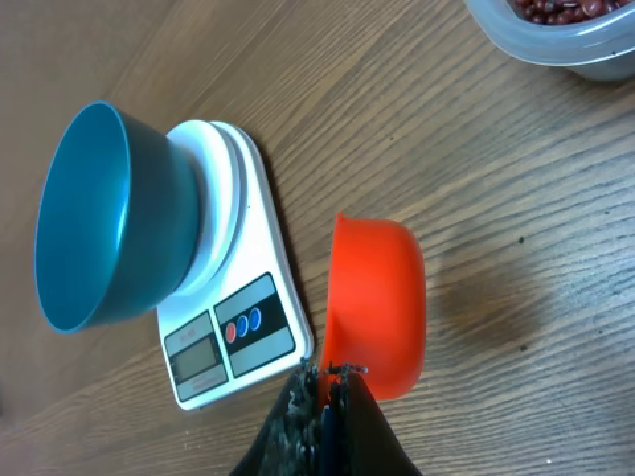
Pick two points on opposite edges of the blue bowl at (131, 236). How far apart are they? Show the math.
Physical span ≈ 13.5 cm
Edge pixels: (98, 323), (138, 122)
Span in the image = √((138 - 98)² + (323 - 122)²) = 205 px
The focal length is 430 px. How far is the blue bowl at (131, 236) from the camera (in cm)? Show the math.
Depth = focal length × physical span / span in the image = 430 × 13.5 / 205 = 28.3 cm
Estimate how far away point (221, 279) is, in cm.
31.8
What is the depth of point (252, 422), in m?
0.311
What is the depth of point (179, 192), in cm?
29.1
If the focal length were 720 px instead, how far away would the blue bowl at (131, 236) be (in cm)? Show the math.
Depth = focal length × physical span / span in the image = 720 × 13.5 / 205 = 47.4 cm
